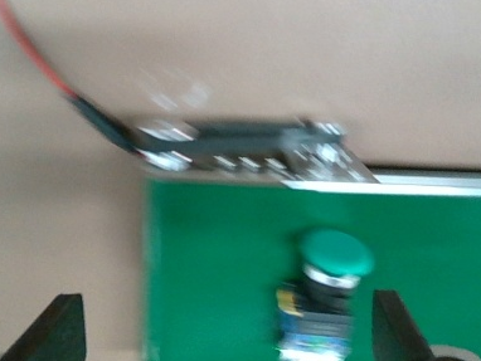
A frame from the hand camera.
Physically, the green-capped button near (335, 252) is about 0.05 m in length.
